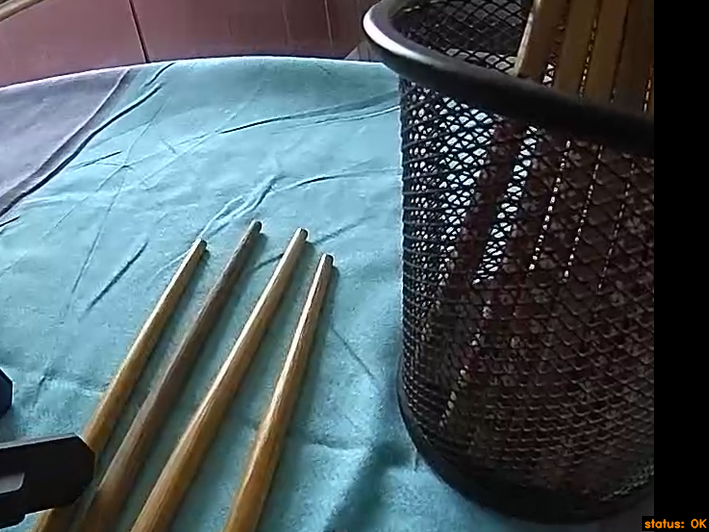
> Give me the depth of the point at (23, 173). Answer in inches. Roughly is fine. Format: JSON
{"answer_in": 11}
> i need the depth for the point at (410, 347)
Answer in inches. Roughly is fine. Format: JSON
{"answer_in": 5}
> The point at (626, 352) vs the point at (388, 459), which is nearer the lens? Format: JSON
{"answer": "point at (626, 352)"}
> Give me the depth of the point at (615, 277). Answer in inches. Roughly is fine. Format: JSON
{"answer_in": 3}
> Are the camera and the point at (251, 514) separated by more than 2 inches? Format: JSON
{"answer": true}
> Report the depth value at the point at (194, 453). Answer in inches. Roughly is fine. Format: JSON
{"answer_in": 5}
